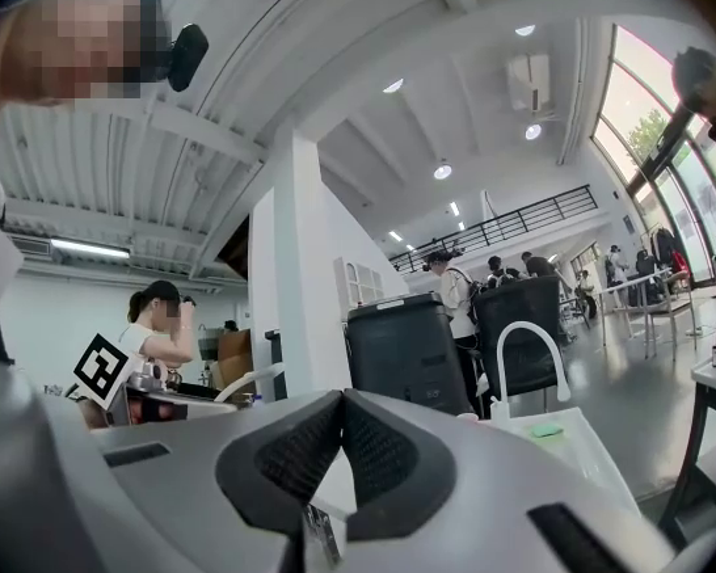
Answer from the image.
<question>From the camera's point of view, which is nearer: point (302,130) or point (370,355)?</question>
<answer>Point (370,355)</answer>
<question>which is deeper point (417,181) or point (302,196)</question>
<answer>Point (417,181)</answer>
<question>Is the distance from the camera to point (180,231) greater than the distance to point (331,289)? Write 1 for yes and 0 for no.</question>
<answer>1</answer>
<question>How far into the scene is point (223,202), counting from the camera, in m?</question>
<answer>1.98 m</answer>
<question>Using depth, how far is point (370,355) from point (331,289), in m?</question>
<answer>0.40 m</answer>
